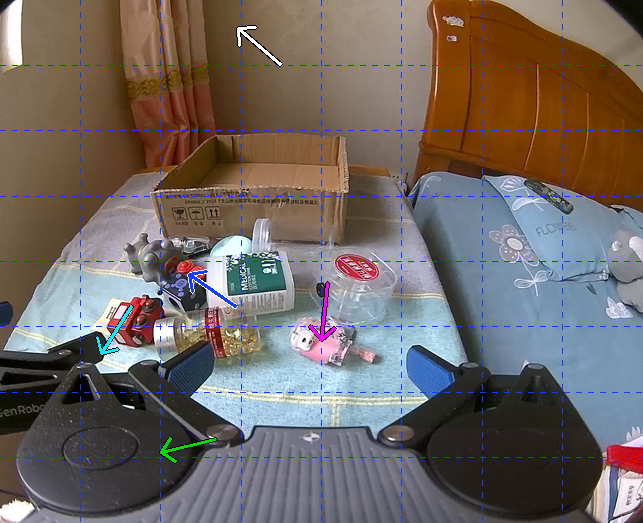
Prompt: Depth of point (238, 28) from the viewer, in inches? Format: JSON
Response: {"result_in": 29.4}

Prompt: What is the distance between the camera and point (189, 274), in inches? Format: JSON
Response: {"result_in": 11.9}

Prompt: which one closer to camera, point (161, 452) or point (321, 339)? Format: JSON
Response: {"result": "point (161, 452)"}

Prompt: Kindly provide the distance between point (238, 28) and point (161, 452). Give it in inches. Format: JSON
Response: {"result_in": 45.2}

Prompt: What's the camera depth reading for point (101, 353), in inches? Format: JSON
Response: {"result_in": 5.5}

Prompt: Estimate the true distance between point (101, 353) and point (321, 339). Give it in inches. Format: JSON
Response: {"result_in": 6.9}

